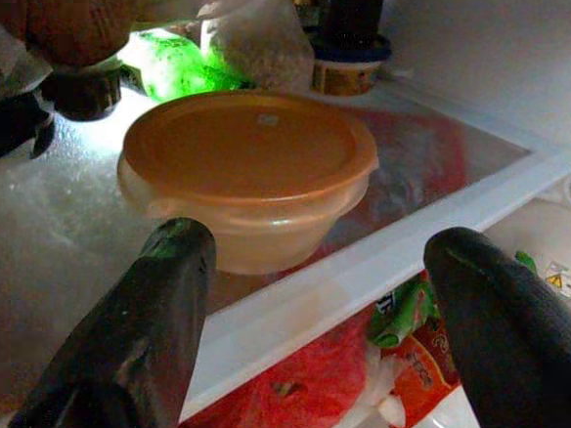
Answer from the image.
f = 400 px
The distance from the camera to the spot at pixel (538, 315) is 6.3 cm.
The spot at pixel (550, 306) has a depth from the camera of 6.4 cm.
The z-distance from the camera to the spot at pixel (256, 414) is 28.6 cm.
